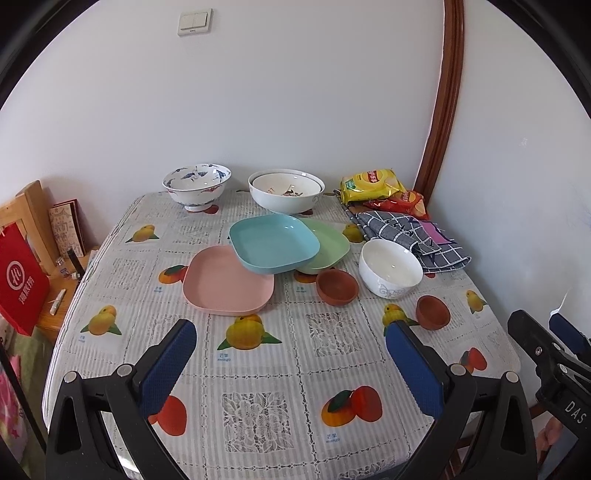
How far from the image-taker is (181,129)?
51.1cm

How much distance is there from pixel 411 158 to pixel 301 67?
49.0 centimetres

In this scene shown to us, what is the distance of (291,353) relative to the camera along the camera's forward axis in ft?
0.947

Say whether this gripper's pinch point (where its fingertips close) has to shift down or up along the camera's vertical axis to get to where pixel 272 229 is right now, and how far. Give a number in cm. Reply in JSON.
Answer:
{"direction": "up", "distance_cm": 8.7}

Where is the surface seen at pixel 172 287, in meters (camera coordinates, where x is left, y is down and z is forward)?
(0.201, 0.051, 0.345)

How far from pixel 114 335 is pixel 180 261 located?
189mm

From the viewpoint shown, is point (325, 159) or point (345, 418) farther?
point (325, 159)

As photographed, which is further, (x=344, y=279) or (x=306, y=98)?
(x=306, y=98)

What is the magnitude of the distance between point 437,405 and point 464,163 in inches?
31.04

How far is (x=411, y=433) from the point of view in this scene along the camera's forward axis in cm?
19.9

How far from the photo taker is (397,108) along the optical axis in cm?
55.8

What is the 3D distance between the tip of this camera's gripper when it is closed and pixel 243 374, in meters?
0.178

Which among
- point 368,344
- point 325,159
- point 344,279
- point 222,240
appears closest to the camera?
point 368,344

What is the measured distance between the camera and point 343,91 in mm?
517

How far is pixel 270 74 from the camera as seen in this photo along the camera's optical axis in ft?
1.515

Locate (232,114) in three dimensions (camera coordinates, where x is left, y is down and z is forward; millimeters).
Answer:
(162, -391, 518)

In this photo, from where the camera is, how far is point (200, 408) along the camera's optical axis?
8.28 inches

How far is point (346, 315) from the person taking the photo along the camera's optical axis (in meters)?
0.348

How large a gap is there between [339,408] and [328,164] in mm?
646

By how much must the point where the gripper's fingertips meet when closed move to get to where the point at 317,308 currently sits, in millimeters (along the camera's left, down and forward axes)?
(-41, 46, 222)

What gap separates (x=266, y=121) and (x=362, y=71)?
334mm

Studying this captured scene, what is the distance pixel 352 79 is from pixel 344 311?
0.626m

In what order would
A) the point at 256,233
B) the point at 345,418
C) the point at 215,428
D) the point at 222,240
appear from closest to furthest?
the point at 215,428 → the point at 345,418 → the point at 256,233 → the point at 222,240

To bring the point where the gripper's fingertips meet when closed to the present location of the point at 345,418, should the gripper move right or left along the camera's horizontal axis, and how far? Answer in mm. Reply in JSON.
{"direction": "right", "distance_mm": 66}

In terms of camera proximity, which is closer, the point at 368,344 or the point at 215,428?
the point at 215,428

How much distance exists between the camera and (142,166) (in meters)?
0.541

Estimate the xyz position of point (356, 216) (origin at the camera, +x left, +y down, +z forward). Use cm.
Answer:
(-16.2, -10.1, 55.2)
